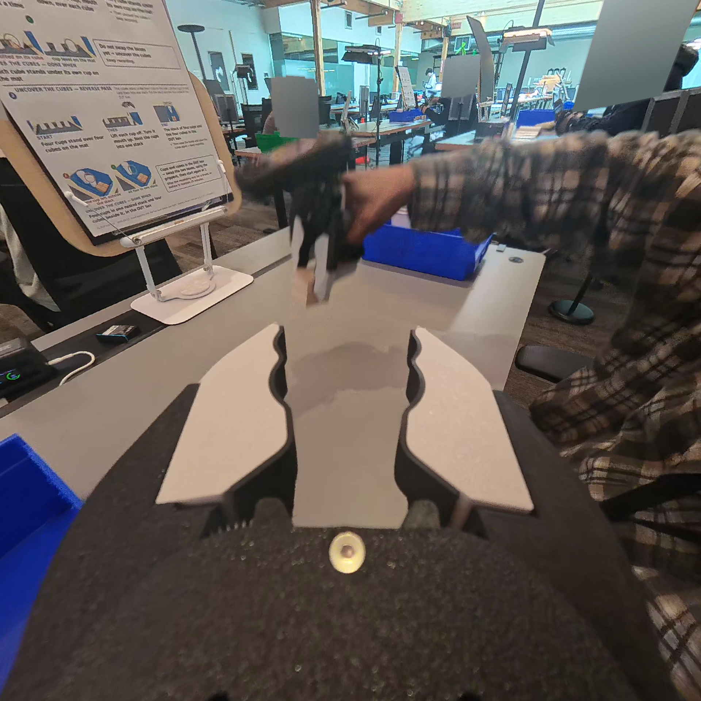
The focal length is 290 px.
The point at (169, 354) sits 20 in from the camera.
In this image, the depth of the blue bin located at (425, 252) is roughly 26 in.
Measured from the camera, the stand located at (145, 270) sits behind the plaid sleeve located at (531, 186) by 10 in.
